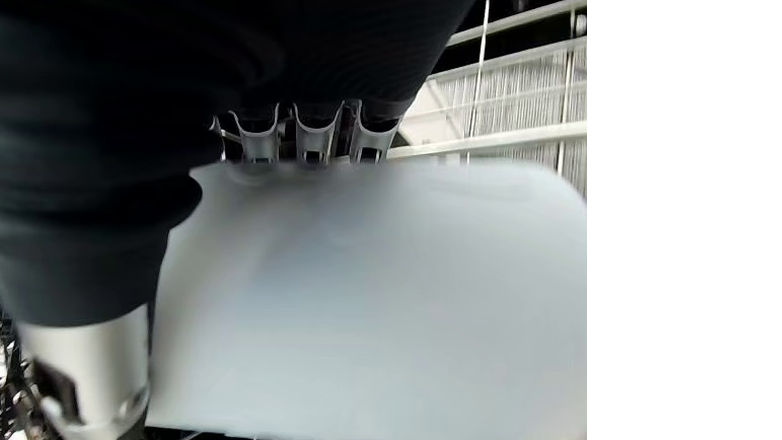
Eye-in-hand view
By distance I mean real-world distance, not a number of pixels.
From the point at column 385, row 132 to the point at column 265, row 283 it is 6.7 centimeters.
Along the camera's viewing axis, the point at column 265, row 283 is 9.0 centimeters out.
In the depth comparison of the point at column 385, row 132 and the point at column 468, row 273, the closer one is the point at column 468, row 273.
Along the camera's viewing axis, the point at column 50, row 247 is 5.2 centimeters out.
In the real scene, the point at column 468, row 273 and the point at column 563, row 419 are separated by 4.7 centimeters, point to point.
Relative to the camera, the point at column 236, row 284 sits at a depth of 9.1 centimeters.
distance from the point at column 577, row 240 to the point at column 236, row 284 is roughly 9.9 centimeters
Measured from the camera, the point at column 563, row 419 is 8.7 centimeters away.
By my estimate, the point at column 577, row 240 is 9.4 centimeters from the camera.
